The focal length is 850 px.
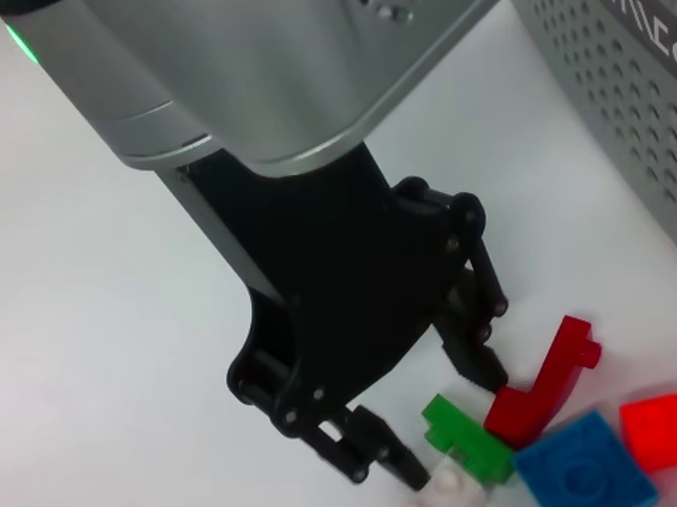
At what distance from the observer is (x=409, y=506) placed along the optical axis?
0.29 m

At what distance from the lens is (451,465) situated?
0.928 feet

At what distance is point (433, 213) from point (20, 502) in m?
0.22

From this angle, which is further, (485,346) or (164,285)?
(164,285)

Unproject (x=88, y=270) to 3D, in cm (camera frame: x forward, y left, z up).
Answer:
(39.1, 11.5, -0.8)

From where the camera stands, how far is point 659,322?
0.29 m

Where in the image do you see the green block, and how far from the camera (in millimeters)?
(468,437), 283 millimeters

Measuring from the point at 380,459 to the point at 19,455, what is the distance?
0.552 ft

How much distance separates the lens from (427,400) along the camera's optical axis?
0.30m

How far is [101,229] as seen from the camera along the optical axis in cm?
40.3

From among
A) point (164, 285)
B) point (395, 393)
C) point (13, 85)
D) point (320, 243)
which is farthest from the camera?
point (13, 85)

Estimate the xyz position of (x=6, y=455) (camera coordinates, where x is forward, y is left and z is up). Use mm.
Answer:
(351, 136, -83)

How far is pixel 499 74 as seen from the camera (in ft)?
1.23

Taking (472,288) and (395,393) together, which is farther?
(395,393)

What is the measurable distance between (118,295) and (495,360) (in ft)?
0.57

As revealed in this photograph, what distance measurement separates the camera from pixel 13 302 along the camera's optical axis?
15.59 inches

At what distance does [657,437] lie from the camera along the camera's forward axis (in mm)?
263

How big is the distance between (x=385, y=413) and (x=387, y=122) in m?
0.14
